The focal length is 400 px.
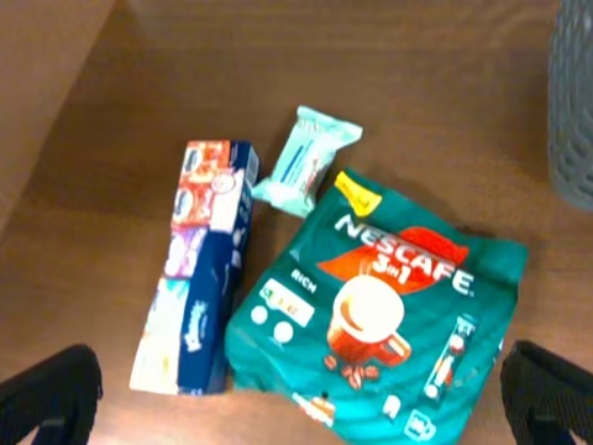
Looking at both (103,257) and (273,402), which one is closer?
(273,402)

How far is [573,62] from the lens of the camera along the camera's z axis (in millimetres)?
277

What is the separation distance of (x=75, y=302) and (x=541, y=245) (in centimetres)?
51.5

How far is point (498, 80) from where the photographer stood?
0.456m

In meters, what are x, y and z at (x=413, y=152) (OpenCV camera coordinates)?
(0.132, -0.079, 0.448)

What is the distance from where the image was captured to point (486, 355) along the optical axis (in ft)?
0.993

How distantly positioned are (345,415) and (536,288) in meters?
0.216

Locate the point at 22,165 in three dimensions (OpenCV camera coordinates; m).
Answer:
(-0.380, -0.080, 0.566)

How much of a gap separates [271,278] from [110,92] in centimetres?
43.2

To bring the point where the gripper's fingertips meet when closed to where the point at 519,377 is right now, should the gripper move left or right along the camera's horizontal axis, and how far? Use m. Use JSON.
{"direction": "right", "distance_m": 0.047}

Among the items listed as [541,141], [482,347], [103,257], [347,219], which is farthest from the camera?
[103,257]

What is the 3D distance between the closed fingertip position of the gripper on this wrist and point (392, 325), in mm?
240

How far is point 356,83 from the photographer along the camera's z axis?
0.503 metres

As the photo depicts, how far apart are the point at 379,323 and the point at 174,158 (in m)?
0.345

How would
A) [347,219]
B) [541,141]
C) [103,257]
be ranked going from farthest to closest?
[103,257] > [541,141] > [347,219]

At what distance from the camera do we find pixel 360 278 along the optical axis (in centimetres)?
34.1

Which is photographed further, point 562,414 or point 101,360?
point 101,360

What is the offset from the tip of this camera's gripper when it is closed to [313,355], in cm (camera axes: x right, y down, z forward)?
(1.1, 7.4, 23.1)

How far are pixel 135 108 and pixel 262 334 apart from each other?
406 millimetres

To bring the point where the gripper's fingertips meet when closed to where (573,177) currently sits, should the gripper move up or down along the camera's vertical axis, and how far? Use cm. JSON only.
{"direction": "up", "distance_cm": 7.2}

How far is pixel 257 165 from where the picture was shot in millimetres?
476

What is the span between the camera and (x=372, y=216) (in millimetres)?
396

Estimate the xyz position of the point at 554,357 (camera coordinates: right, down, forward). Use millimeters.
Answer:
(55, 29, 82)

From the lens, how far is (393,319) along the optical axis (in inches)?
12.59

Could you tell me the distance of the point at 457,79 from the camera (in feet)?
1.540

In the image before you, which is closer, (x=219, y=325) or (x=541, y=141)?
(x=219, y=325)

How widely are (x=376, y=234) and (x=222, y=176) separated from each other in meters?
0.175
